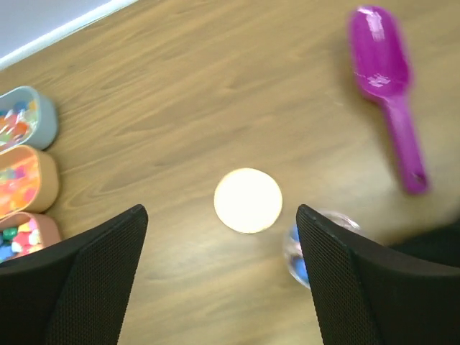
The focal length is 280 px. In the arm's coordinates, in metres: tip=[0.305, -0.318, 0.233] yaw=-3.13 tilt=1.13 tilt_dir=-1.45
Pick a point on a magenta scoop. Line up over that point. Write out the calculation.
Magenta scoop: at (382, 70)
Spot straight below the gripper: (266, 231)
Gap right in the picture ≈ 0.151 m
Gap up in the picture ≈ 0.186 m
Picture right, in the arm's axes = (cos(yaw), sin(yaw)) = (cos(-3.13), sin(-3.13)) = (-1.000, -0.012)
Picture up, in the arm's axes = (-sin(yaw), cos(yaw)) = (0.012, -1.000)
Move = gap right × picture right + gap up × picture up = 0.151 × (-1.000, -0.012) + 0.186 × (0.012, -1.000) = (-0.149, -0.188) m
Goal = tip + move = (0.305, -0.318) + (-0.149, -0.188) = (0.156, -0.506) m
Distance to move = √((-0.149)² + (-0.188)²) = 0.240 m
Lined up already (within 0.02 m)? 0.240 ≥ 0.02, so no
